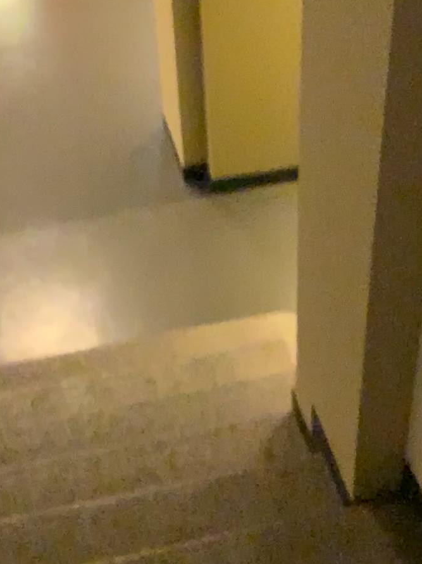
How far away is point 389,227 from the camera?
82.5 inches

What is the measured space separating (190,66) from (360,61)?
2.72 meters

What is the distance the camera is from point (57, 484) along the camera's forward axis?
3044 mm

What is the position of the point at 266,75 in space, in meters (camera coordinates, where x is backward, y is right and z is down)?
(-4.73, 0.26, -0.97)

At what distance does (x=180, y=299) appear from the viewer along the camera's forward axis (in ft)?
14.9

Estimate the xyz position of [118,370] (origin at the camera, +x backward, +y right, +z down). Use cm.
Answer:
(-394, -36, 34)

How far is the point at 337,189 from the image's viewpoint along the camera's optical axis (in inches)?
89.0

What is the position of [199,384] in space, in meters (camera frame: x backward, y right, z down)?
(-3.65, -0.04, 0.37)

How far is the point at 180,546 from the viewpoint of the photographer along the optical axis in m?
2.60

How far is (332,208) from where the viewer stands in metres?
2.33

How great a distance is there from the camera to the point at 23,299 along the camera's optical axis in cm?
457

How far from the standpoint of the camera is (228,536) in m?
2.62

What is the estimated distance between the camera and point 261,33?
15.0 feet
